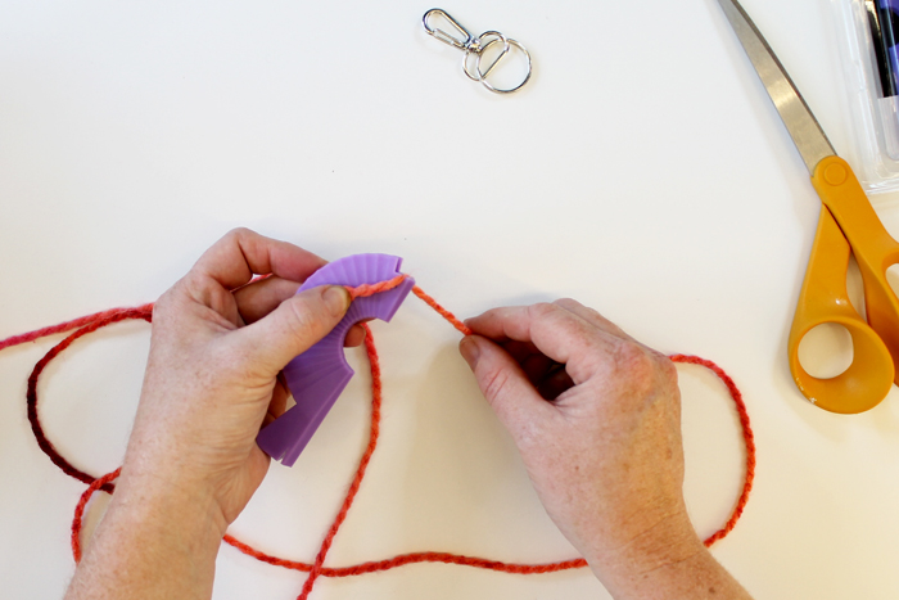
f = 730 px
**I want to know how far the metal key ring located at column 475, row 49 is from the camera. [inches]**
13.2 inches

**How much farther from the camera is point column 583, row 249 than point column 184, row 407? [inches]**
2.5 inches

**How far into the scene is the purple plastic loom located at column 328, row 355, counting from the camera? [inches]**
11.3 inches

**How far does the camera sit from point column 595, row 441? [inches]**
10.9 inches

